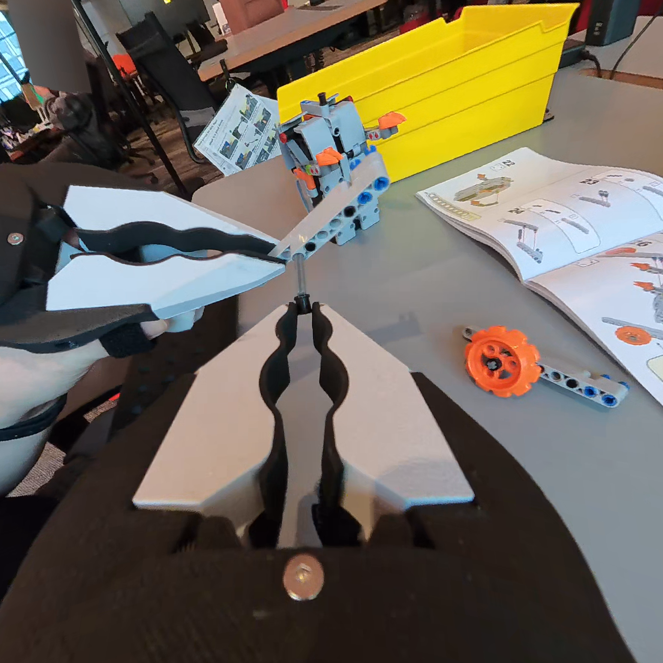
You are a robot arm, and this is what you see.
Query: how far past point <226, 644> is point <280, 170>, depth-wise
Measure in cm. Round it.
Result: 52 centimeters
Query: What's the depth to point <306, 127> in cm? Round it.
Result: 29 centimeters
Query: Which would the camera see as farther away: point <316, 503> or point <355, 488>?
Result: Point <316, 503>
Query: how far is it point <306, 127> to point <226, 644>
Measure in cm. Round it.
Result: 33 centimeters
